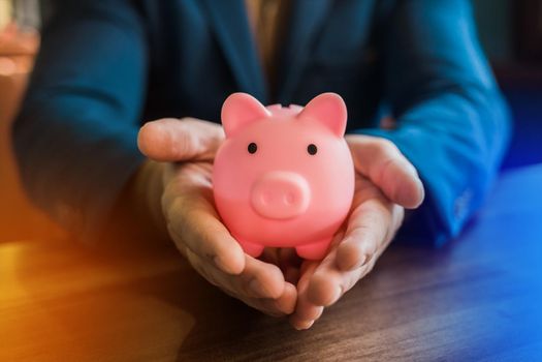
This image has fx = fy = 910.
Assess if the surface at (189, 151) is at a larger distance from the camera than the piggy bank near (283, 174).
yes
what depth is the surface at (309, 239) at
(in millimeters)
578 mm
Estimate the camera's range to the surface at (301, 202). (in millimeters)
555 mm
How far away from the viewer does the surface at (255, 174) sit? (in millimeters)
557 mm
